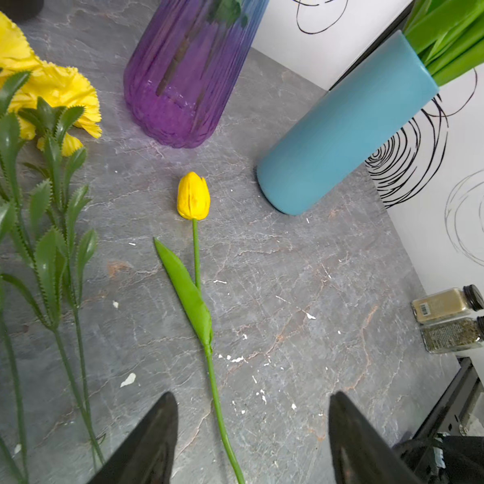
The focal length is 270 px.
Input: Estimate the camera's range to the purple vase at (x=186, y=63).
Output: about 25.0 centimeters
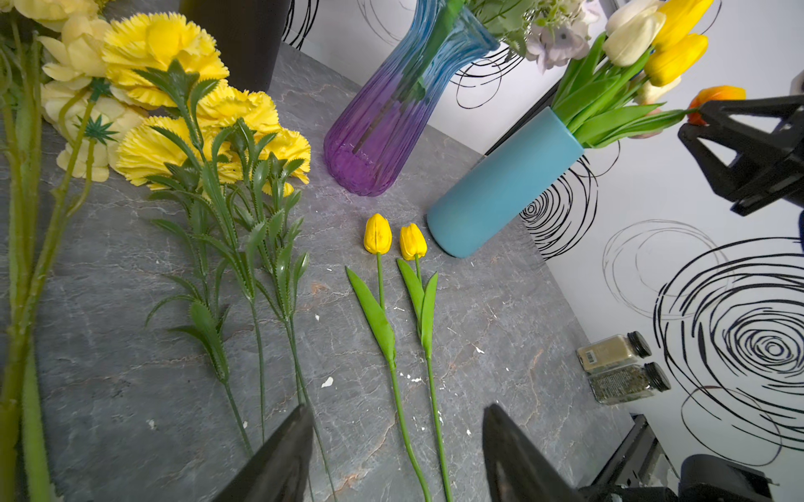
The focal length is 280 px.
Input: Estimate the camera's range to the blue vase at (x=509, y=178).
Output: about 36.3 centimeters
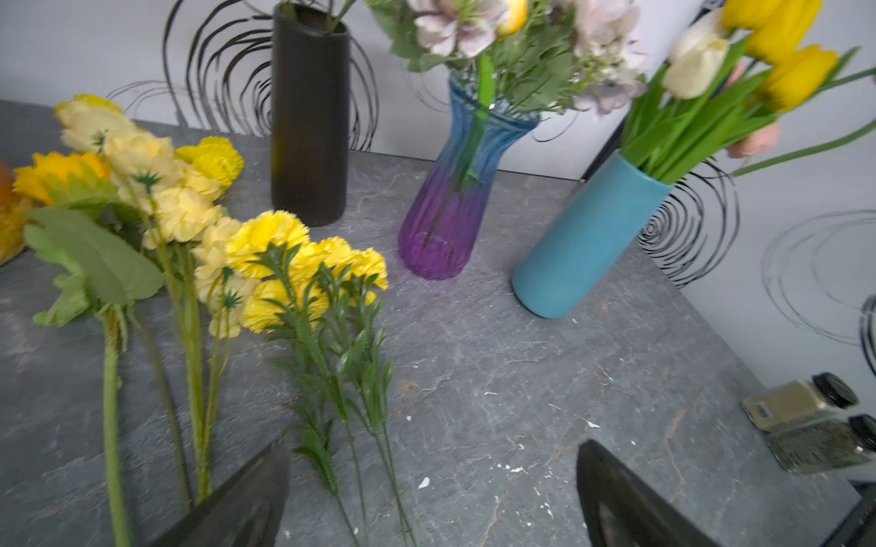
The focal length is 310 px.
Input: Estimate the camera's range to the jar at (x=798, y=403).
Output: about 41.9 centimeters
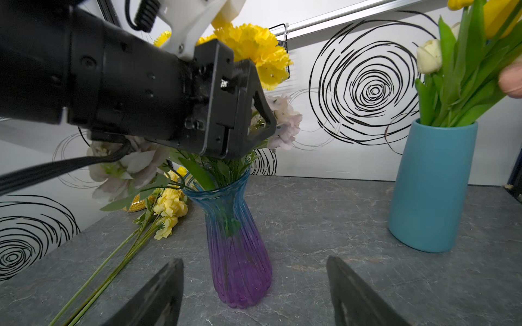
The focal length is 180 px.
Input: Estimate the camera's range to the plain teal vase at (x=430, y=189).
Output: about 28.9 centimeters
